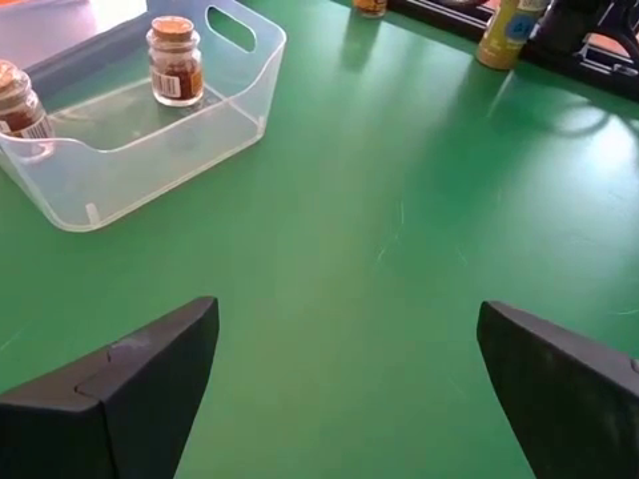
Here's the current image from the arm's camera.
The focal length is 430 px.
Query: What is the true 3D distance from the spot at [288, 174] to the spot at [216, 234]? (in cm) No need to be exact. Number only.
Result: 8
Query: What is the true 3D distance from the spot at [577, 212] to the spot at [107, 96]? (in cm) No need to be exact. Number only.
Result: 40
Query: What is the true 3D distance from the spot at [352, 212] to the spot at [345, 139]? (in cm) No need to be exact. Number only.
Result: 8
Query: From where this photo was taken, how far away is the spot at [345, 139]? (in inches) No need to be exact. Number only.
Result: 14
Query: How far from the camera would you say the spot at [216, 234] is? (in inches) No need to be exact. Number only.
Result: 11
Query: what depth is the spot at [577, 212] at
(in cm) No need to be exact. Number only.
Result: 36
